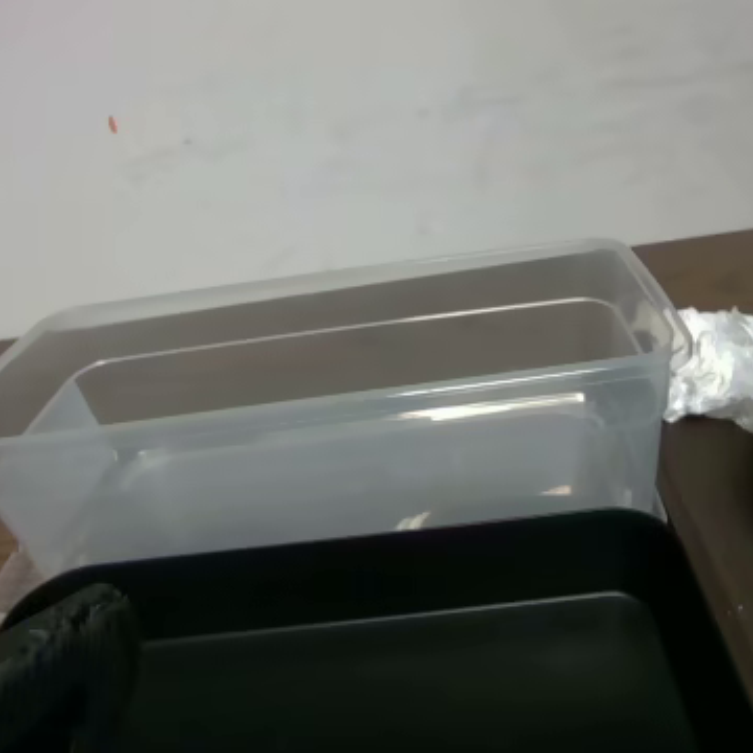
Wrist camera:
How far is the black tray @ <500, 636> from where the fingertips are?
(A) 20 cm (B) 10 cm
(A) 20 cm
I need to center on the tissue @ <724, 377>. Shift left or right?
(A) right (B) left
(A) right
If we only count the gripper's forward direction, how far is the tissue @ <724, 377> from the fingertips?
(A) 7 cm (B) 27 cm (C) 17 cm (D) 11 cm
(B) 27 cm
